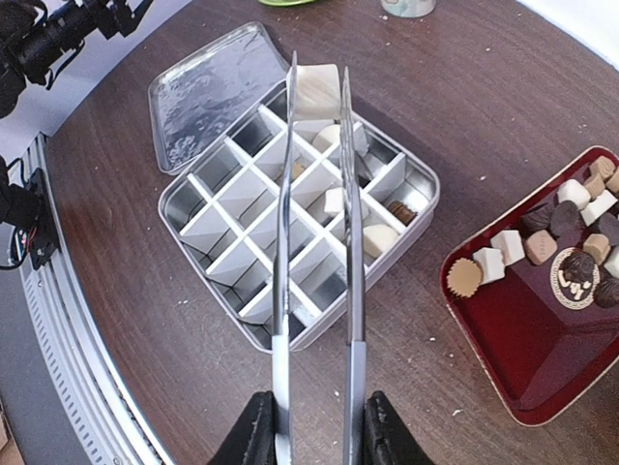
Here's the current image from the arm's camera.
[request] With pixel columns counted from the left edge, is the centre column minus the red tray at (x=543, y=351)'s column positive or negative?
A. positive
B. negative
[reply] B
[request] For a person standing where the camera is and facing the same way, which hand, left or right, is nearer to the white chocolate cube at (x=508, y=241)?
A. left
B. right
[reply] B
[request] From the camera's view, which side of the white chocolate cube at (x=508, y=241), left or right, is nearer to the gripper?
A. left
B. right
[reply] A
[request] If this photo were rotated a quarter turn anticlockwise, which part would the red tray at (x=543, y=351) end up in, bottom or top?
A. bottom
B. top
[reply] B
